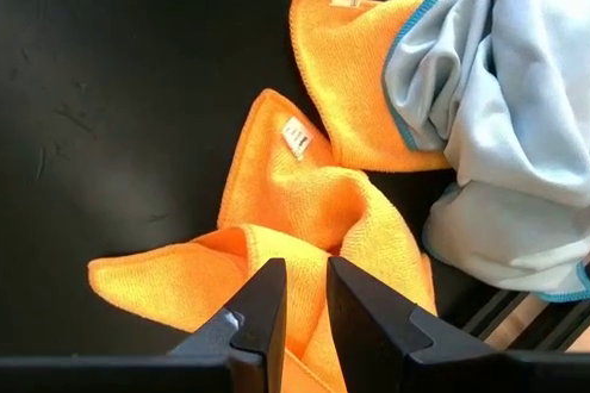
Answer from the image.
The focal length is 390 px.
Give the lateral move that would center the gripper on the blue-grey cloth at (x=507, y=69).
Right by 11.5 cm.
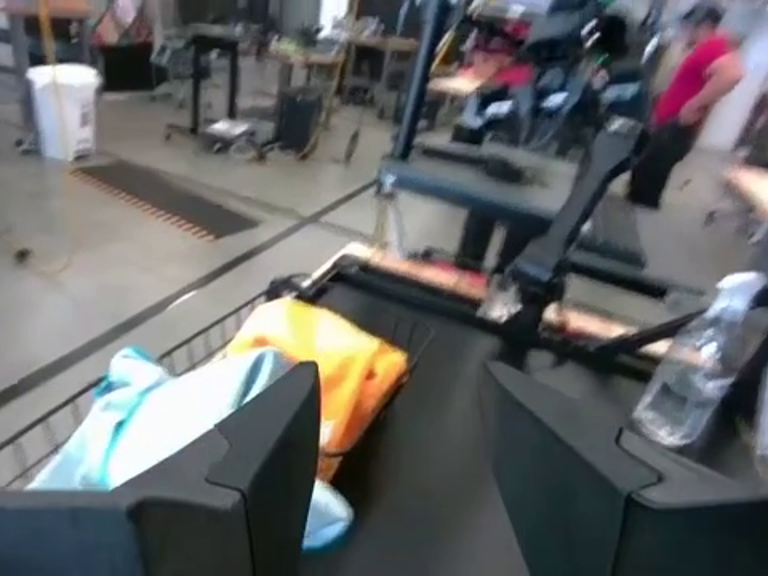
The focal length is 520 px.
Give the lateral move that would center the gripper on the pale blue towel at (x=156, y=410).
Left by 17.5 cm.
